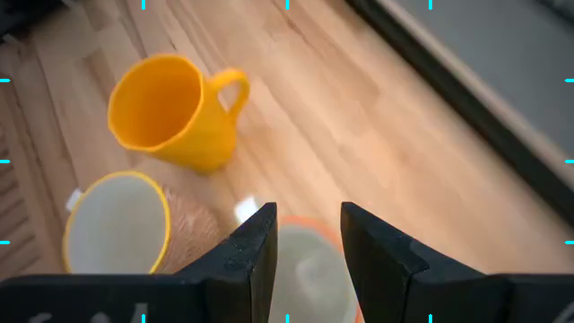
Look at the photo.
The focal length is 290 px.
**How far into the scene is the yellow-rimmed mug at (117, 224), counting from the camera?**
8.5 inches

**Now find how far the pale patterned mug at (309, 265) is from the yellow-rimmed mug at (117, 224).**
6.4 inches

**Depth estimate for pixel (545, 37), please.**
10.9 inches

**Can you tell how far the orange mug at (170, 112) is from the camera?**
12.0 inches

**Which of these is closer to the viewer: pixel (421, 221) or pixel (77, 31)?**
Pixel (421, 221)

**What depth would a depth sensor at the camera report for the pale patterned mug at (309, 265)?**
10.5 inches

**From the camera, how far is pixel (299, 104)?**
12.5 inches

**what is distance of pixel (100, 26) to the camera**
16.9 inches

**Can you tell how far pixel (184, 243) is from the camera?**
8.4 inches

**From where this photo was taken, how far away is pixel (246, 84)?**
10.4 inches

